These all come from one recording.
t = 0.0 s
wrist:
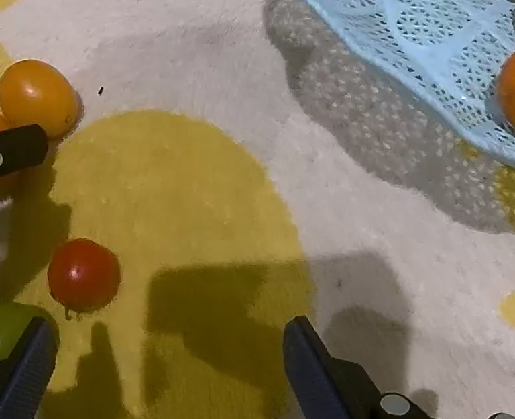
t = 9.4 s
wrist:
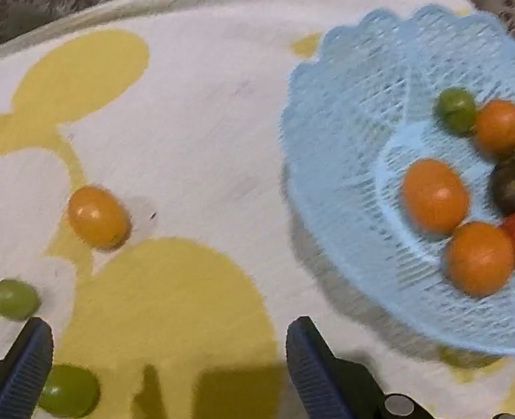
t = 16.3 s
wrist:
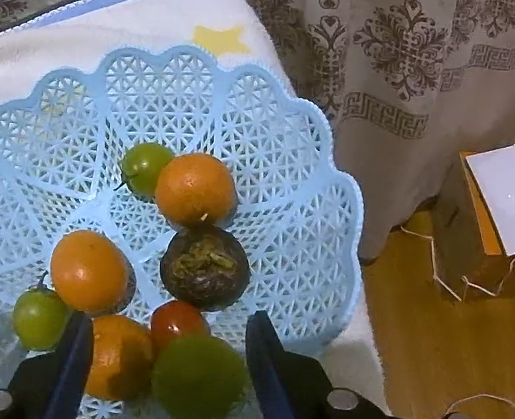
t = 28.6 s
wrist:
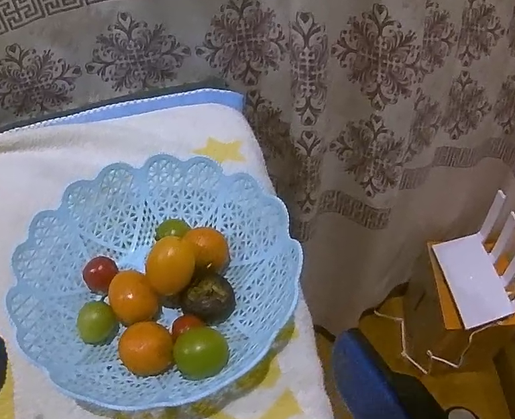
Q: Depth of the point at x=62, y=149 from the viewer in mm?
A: Along the camera's viewing axis, the point at x=62, y=149 is 447 millimeters out.
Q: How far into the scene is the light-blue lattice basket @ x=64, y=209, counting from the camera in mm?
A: The depth of the light-blue lattice basket @ x=64, y=209 is 318 millimeters.
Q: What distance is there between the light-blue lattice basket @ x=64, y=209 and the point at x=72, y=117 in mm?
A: The vector from the light-blue lattice basket @ x=64, y=209 to the point at x=72, y=117 has a length of 257 millimeters.
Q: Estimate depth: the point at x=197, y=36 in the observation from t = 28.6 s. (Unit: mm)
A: The range from the camera to the point at x=197, y=36 in the observation from t = 28.6 s is 508 millimeters.
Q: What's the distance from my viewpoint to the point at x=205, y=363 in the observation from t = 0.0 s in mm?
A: The camera sees the point at x=205, y=363 in the observation from t = 0.0 s at a depth of 141 millimeters.
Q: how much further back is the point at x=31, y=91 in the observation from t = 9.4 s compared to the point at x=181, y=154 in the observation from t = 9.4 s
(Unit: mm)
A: The point at x=31, y=91 in the observation from t = 9.4 s sits deeper in the scene than the point at x=181, y=154 in the observation from t = 9.4 s, by 72 millimeters.
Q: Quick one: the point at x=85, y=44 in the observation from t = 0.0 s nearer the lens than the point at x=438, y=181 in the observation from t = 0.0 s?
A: Nope.
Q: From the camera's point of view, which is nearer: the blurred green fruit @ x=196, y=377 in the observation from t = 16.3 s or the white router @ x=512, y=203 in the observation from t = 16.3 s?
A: Of the two, the blurred green fruit @ x=196, y=377 in the observation from t = 16.3 s and the white router @ x=512, y=203 in the observation from t = 16.3 s, the one nearest the camera is the blurred green fruit.
